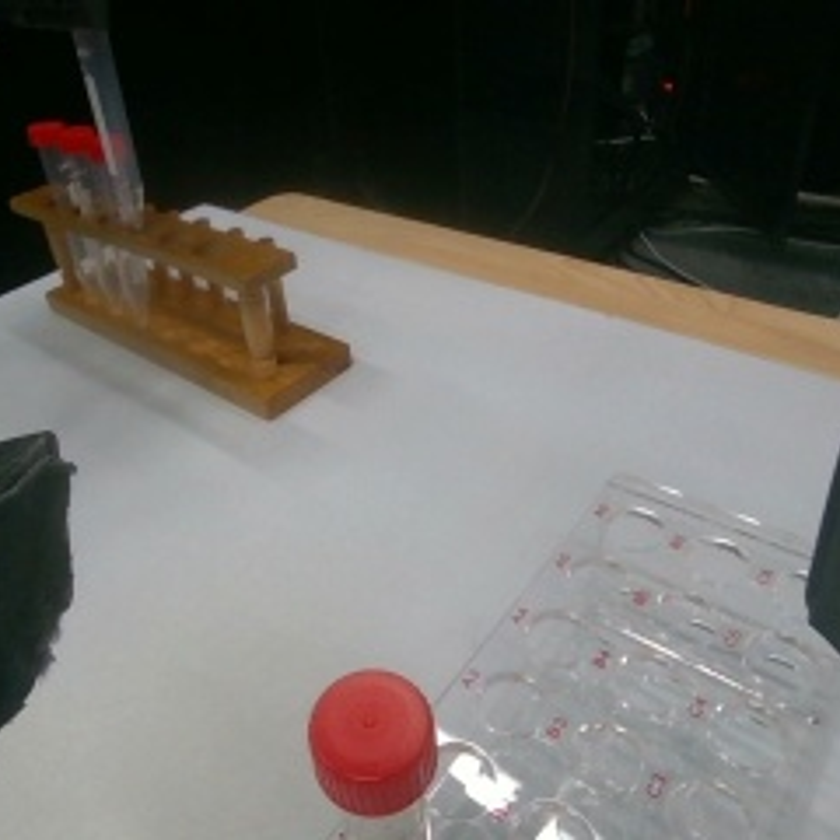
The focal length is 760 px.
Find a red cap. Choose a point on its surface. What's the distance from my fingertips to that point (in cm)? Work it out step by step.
Where the fingertips would meet: pixel (419, 463), depth ~ 11.2 cm
Red cap: pixel (372, 740), depth ~ 12.1 cm
Ahead = object depth - fingertip depth = 12.1 - 11.2 = 0.9 cm
Right of the fingertips ~ -0.7 cm
Down from the fingertips ~ 4.5 cm
Distance = sqrt(ahead**2 + right**2 + down**2) = sqrt(0.9**2 + (-0.7)**2 + 4.5**2) = 4.6 cm
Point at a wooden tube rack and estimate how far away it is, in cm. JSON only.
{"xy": [215, 330], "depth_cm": 47.5}
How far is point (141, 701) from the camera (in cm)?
27.9
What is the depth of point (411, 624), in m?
0.294
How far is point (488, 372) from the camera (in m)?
0.427
